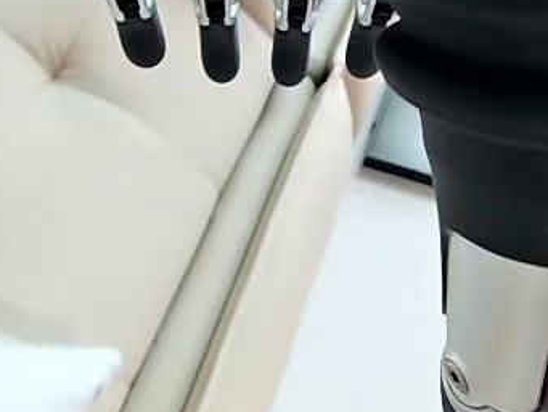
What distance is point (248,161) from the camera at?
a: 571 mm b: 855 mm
a
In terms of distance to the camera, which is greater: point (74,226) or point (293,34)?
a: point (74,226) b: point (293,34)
a
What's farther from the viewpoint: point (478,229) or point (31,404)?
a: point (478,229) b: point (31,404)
b
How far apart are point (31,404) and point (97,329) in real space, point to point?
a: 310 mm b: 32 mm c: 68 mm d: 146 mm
d
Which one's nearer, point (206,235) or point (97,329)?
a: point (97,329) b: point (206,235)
a
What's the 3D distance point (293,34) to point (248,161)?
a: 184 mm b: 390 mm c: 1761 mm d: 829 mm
b
